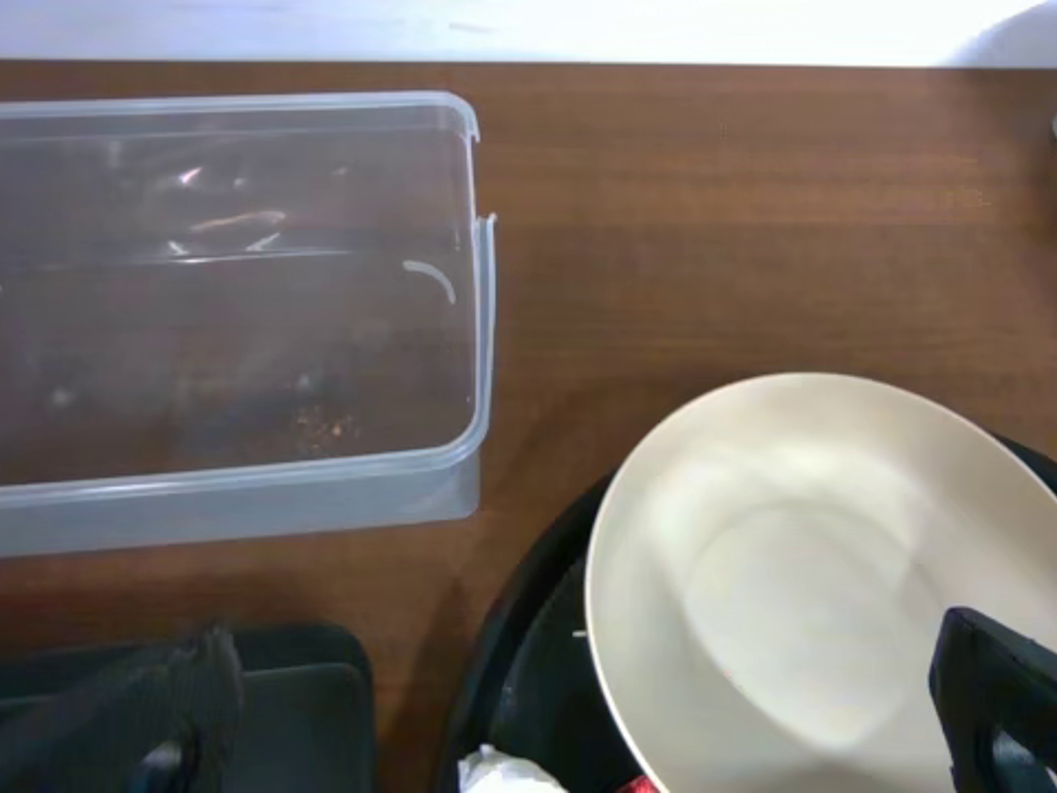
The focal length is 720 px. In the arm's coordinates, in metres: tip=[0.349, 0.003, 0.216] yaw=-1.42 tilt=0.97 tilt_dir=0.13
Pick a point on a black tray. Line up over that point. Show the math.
Black tray: at (529, 705)
Where the gripper would land: (568, 754)
Offset right in the picture ≈ -0.017 m
Offset up in the picture ≈ 0.018 m
Picture right, in the arm's axes = (cos(yaw), sin(yaw)) = (cos(-1.42), sin(-1.42)) = (0.150, -0.989)
Picture up, in the arm's axes = (-sin(yaw), cos(yaw)) = (0.989, 0.150)
Move = offset right * picture right + offset up * picture up = -0.017 * (0.150, -0.989) + 0.018 * (0.989, 0.150) = (0.015, 0.020) m
Goal = tip + move = (0.349, 0.003) + (0.015, 0.020) = (0.364, 0.023) m
Length of the move = sqrt(0.015^2 + 0.020^2) = 0.025 m
Already lined up (within 0.02 m)? 0.025 >= 0.02, so no
